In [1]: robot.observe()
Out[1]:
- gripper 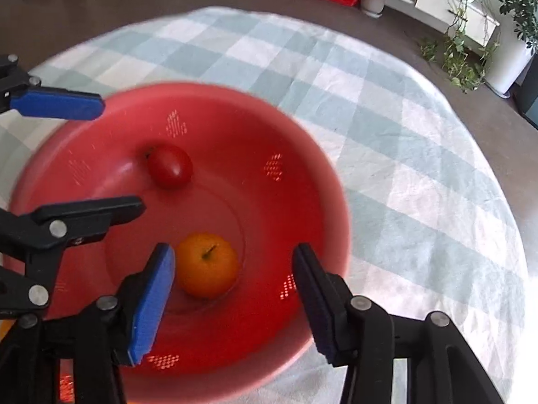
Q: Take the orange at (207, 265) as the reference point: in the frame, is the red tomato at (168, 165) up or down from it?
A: up
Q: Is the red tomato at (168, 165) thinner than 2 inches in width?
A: yes
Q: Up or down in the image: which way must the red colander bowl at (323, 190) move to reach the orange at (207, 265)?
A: down
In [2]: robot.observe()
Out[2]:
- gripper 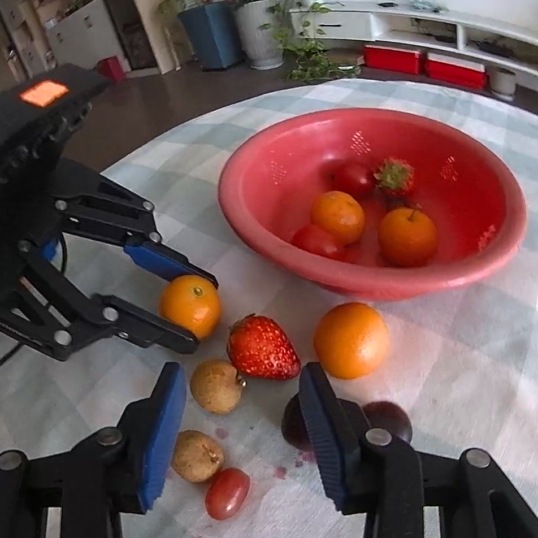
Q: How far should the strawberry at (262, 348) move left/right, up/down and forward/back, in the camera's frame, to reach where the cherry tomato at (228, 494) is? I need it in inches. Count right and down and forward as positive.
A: (-0.6, +2.5, -1.3)
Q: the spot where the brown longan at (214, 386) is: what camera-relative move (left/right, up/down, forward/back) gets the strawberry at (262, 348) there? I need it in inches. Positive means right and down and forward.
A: (-0.9, +0.7, -0.1)
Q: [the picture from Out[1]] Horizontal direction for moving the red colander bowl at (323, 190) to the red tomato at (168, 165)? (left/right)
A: left
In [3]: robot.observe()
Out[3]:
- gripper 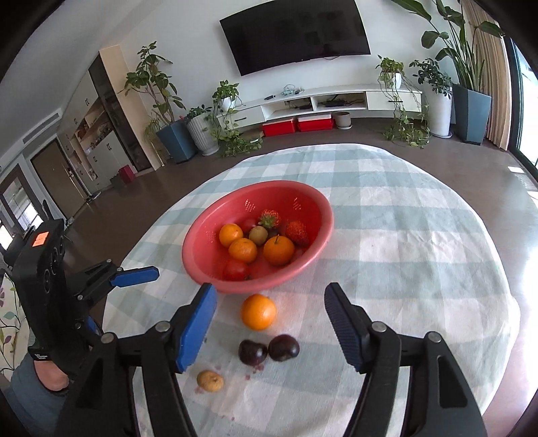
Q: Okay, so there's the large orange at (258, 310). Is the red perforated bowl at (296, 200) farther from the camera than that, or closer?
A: farther
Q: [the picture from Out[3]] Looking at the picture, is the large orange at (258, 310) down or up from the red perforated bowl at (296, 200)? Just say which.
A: down
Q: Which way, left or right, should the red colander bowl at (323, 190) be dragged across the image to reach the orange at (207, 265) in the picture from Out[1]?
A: left
